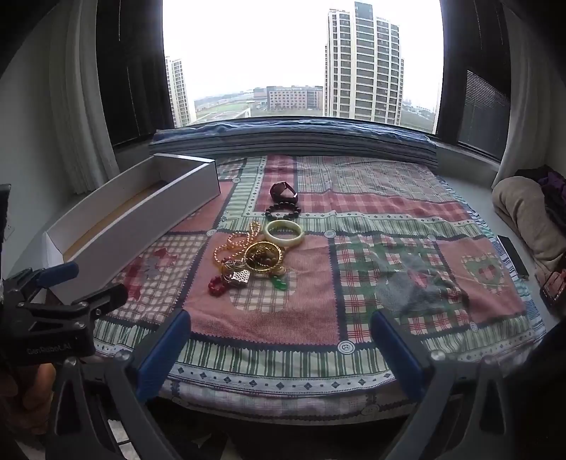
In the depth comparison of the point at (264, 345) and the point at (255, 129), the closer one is the point at (264, 345).
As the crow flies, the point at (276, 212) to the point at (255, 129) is 0.41 m.
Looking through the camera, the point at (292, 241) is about 0.40 m away.
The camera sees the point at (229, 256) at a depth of 0.39 m.
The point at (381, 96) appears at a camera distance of 0.69 m.
